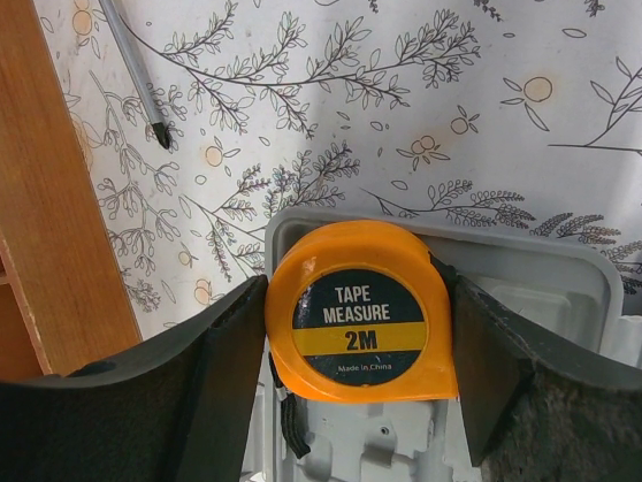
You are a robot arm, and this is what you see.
Q: To get to the tape measure, does the thin metal shaft need to travel up or down in the frame?
A: down
Q: Compared to the thin metal shaft, is the tape measure more to the left or to the right in this photo?
A: right
Q: Does the tape measure have a width larger than 3 inches?
A: nope
